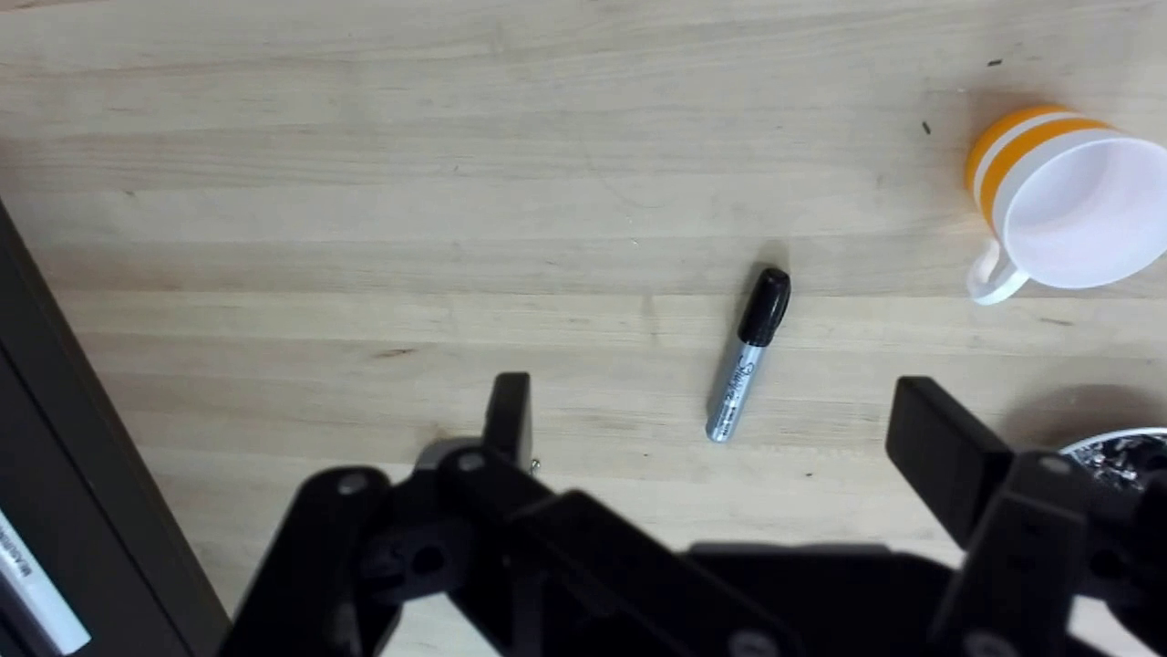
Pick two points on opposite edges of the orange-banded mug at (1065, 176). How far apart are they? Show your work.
Actual size ≈ 9.3 cm
Edges: (1062, 107), (1070, 288)
Apparent size = √((1070 − 1062)² + (288 − 107)²) = 181 px
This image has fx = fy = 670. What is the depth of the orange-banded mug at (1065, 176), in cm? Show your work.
Depth = focal length × actual size / apparent size = 670 × 9.3 / 181 = 34.4 cm
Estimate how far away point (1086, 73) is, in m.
0.348
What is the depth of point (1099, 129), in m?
0.305
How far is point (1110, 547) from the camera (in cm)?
11.2
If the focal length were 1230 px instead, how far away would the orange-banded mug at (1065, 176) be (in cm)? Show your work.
Depth = focal length × actual size / apparent size = 1230 × 9.3 / 181 = 63.2 cm
